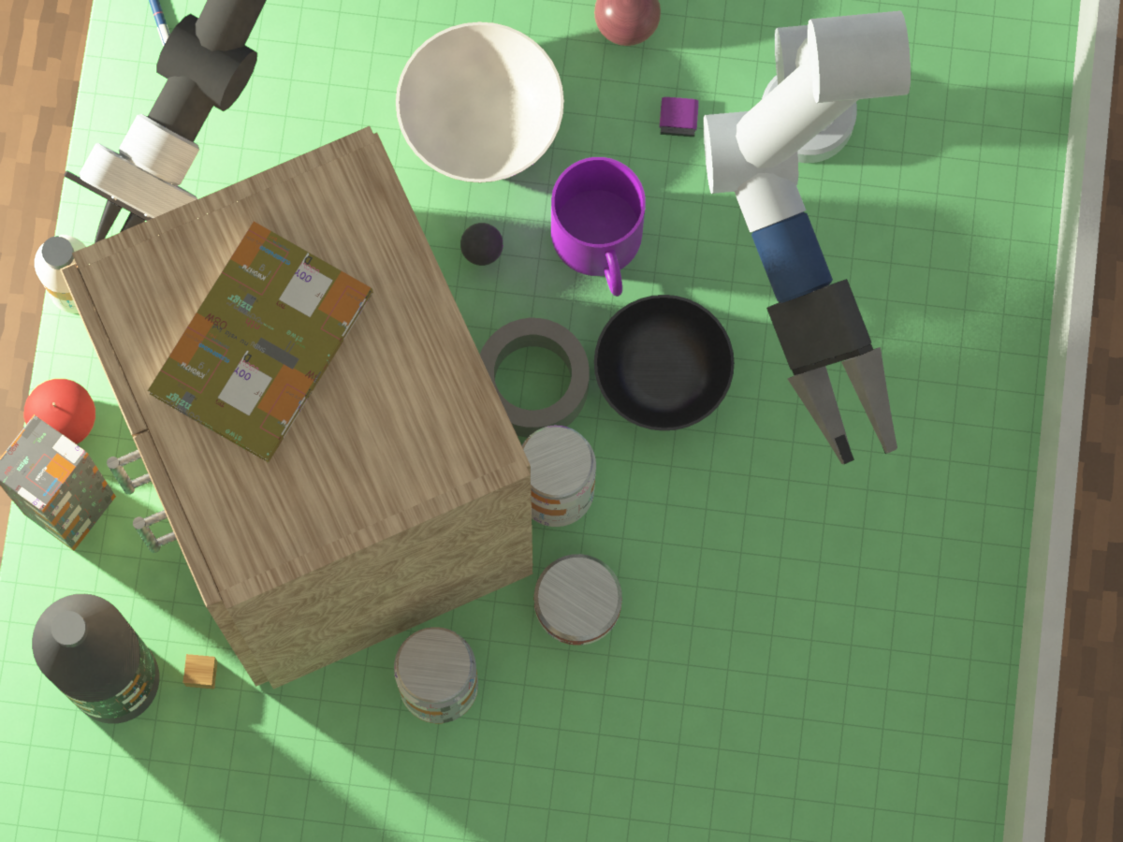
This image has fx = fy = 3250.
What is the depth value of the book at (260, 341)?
8.9 feet
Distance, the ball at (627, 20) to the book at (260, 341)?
2.3 feet
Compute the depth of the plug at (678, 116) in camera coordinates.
10.7 feet
